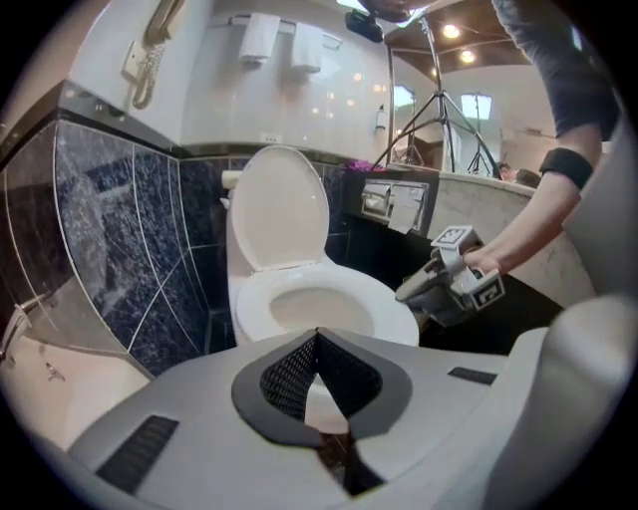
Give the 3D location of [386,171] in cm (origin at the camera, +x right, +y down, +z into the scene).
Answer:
(28.9, -33.6, 54.4)

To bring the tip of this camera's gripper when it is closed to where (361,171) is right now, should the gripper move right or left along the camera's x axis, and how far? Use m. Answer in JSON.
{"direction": "right", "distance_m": 0.214}

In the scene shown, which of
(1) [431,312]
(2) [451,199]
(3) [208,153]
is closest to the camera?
(1) [431,312]

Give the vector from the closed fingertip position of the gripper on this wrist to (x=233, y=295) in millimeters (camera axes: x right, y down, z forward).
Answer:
(-253, 72, 302)

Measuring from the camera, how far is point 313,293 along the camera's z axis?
50.4 cm

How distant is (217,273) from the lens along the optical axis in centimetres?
71.7

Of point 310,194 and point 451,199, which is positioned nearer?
point 451,199

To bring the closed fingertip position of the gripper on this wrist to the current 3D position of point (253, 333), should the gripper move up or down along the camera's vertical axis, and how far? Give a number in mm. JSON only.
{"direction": "down", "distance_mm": 115}

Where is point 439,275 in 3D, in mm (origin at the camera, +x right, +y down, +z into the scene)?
(208, 37, 213)

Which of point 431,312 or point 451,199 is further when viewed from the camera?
point 451,199

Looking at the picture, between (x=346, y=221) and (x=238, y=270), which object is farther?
(x=346, y=221)

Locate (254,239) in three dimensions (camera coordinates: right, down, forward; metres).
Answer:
(-0.207, -0.047, 0.489)

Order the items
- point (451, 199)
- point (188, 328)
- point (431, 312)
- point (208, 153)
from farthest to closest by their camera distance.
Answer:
point (208, 153), point (188, 328), point (451, 199), point (431, 312)

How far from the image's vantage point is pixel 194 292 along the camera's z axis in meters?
0.595

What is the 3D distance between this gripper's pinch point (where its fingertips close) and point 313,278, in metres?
0.398

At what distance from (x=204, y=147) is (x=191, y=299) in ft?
2.168

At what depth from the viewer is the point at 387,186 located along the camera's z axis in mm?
555

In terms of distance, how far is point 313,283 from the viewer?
0.501 meters

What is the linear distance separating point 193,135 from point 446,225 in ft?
3.292

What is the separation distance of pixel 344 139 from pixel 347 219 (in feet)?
1.539

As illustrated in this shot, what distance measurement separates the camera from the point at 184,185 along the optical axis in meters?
0.497

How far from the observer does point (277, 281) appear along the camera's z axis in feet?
1.537

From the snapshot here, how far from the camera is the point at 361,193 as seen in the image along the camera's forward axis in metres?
0.697

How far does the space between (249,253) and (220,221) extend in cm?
30.3

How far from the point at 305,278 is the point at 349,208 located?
0.499 meters

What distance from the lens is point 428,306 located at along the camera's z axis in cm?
24.1

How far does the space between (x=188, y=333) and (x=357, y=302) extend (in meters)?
0.627
